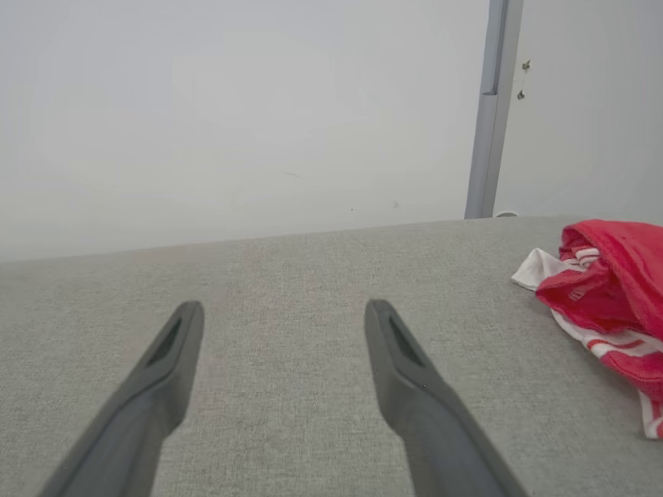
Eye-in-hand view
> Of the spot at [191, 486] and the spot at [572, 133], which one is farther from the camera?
spot at [572, 133]
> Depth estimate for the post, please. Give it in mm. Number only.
604
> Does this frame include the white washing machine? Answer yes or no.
no
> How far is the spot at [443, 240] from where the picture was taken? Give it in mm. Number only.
404
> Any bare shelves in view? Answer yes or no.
no
